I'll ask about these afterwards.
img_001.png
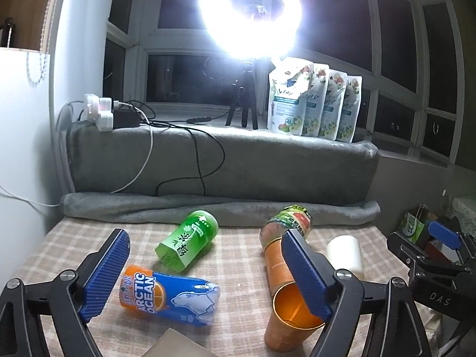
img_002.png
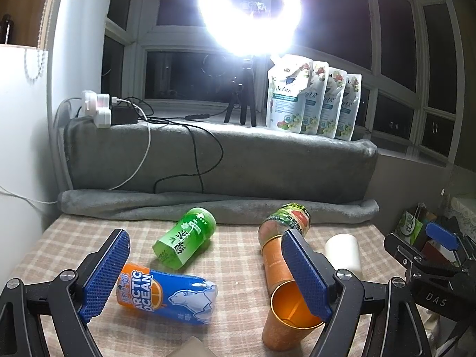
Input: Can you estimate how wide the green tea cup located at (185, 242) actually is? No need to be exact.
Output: 6cm
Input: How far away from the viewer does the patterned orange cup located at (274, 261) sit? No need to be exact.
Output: 30cm
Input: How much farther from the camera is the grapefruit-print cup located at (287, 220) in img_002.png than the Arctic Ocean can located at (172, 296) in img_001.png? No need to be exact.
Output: 12cm
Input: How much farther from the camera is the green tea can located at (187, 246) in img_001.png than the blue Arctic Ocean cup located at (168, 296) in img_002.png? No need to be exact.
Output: 11cm
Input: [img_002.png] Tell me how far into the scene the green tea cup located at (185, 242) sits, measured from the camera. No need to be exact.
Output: 33cm
